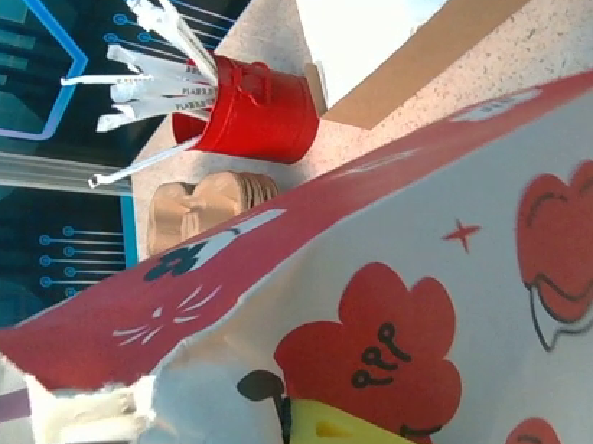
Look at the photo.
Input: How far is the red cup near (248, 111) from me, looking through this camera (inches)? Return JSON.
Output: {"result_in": 20.0}
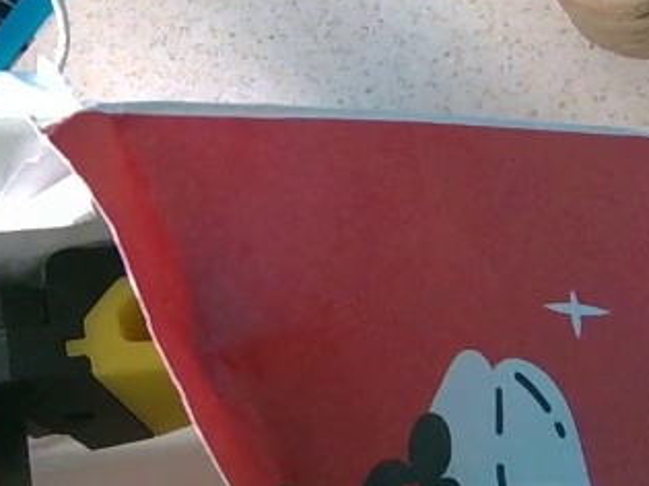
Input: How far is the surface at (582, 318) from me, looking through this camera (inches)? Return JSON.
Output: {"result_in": 5.3}
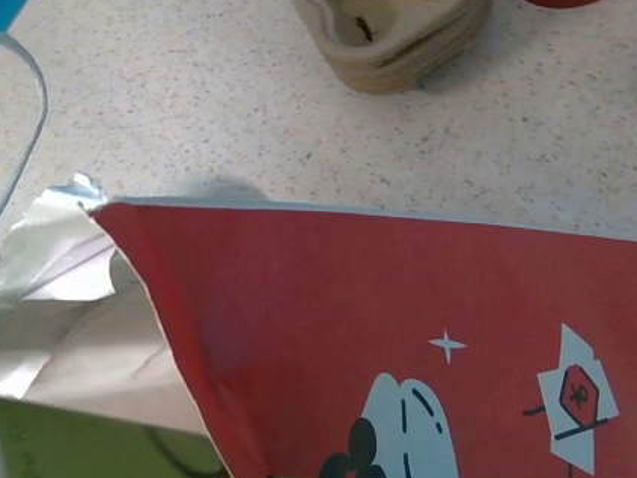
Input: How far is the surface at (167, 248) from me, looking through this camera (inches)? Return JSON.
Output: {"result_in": 3.8}
